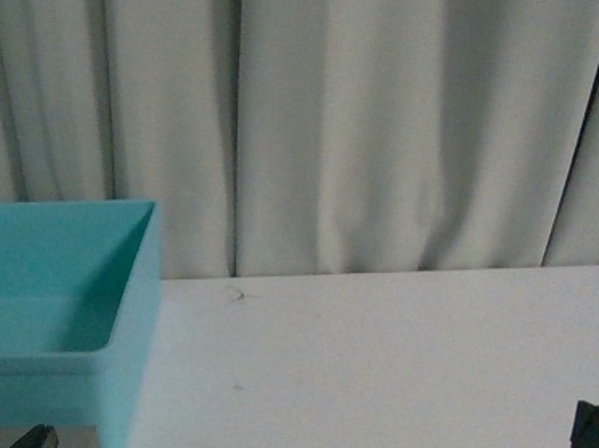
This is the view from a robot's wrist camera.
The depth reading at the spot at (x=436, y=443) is 46.4 cm.
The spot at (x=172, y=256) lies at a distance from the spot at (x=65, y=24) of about 23.8 cm.
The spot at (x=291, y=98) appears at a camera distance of 56.9 cm.
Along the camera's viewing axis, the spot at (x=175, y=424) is 46.7 cm out.
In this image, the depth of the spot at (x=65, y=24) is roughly 52.2 cm.
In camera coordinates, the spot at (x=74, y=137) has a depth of 56.7 cm.
